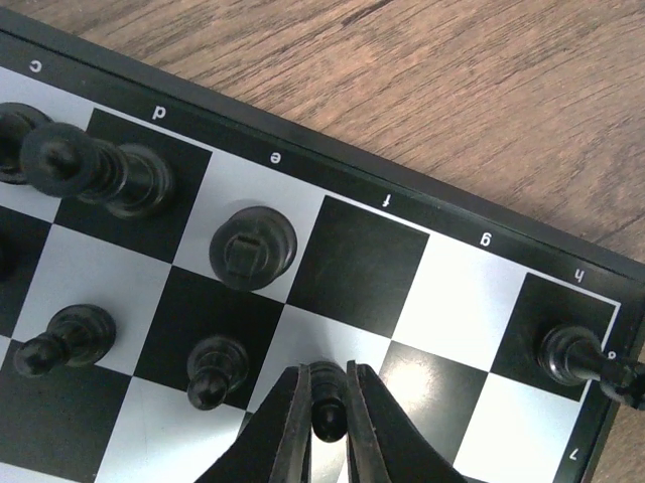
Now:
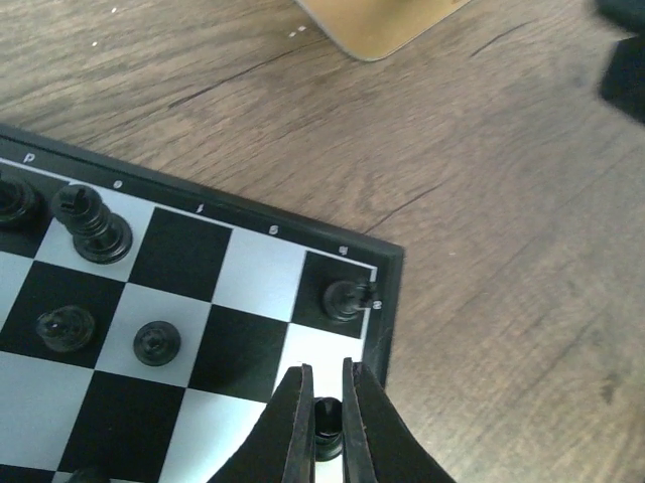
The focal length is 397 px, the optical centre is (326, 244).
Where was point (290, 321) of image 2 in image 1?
[490, 371]
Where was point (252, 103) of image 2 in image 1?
[463, 18]
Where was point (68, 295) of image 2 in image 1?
[213, 314]
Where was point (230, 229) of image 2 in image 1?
[425, 236]
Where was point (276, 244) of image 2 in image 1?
[487, 260]
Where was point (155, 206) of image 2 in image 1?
[326, 195]
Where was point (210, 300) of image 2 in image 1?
[389, 335]
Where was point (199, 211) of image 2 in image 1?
[384, 206]
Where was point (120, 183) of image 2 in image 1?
[278, 157]
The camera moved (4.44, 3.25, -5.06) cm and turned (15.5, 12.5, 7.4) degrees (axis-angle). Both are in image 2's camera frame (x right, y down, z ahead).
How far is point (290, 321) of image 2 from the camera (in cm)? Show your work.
Same point in image 1: (490, 371)
Lens distortion: small
Corrected for the turn = (490, 371) rotated by (-15.5, -12.5, -7.4) degrees = (431, 470)
Parallax in y = 470 − 321 = 149 px
Pixels from centre = 470 − 244 = 226 px
Depth = (focal length × move down − pixels from centre × move ahead) ÷ parallax = (397 × 3.25 − 226 × (-5.06)) ÷ 149 = (1290.25 − (-1143.56)) ÷ 149 = 2433.81 ÷ 149 = 16.3 cm
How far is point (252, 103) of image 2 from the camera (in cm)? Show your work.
Same point in image 1: (463, 18)
Lens distortion: small
Corrected for the turn = (463, 18) rotated by (-15.5, -12.5, -7.4) degrees = (343, 142)
Parallax in x = 343 − 252 = 91 px
Pixels from centre = 343 − 326 = 17 px
Depth = (focal length × move right − pixels from centre × move ahead) ÷ parallax = (397 × 4.44 − 17 × (-5.06)) ÷ 91 = (1762.68 − (-86.02)) ÷ 91 = 1848.7 ÷ 91 = 20.3 cm
